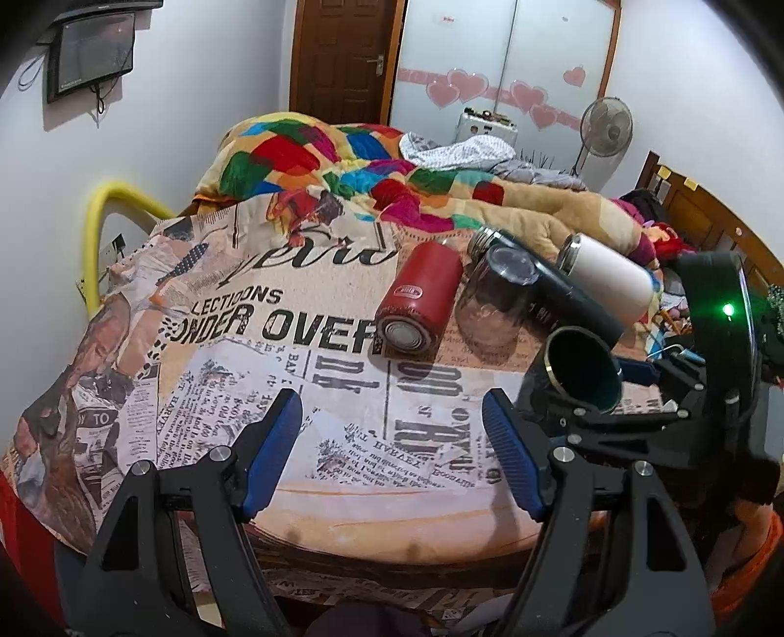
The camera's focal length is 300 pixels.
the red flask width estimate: 58 mm.
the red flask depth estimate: 239 mm.
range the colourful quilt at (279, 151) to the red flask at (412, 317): 625 mm.
